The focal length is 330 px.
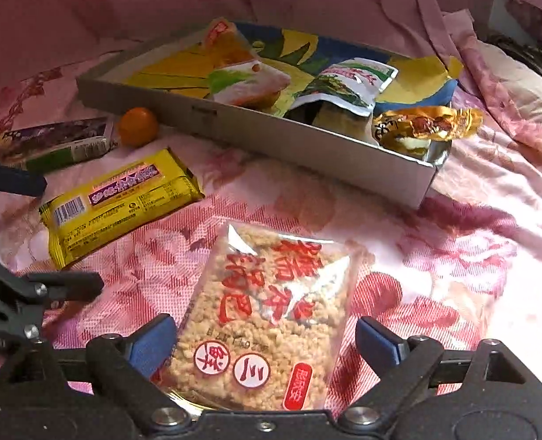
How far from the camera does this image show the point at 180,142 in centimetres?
25.6

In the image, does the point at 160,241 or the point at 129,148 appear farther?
the point at 129,148

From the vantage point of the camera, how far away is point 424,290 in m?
0.18

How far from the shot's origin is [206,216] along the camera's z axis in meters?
0.20

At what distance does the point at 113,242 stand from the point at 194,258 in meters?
0.06

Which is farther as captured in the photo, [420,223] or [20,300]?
[420,223]

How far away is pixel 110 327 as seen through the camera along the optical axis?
15.3 centimetres

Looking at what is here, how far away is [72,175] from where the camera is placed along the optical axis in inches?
9.00

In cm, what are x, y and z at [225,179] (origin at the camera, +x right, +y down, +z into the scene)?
(-3.2, -2.9, 22.9)

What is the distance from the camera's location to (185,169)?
0.731 ft

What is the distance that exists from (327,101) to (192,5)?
38.4 centimetres

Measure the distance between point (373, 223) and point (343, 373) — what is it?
0.10 meters

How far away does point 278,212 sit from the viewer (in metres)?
0.22

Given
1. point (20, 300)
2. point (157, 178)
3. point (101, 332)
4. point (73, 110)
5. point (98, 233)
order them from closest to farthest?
point (20, 300)
point (101, 332)
point (98, 233)
point (157, 178)
point (73, 110)

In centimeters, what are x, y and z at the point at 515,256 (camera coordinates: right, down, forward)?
(18.7, 2.4, 20.0)

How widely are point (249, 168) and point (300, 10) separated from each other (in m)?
0.40

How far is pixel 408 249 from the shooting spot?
0.655 feet

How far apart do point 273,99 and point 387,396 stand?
0.26 meters

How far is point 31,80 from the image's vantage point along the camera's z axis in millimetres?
341

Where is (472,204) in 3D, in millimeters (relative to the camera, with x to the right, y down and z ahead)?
(160, -15, 228)

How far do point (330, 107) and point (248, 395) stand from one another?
18.6 centimetres

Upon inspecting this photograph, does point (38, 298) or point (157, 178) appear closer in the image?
point (38, 298)

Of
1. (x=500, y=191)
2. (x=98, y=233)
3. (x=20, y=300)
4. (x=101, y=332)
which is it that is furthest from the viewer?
(x=500, y=191)
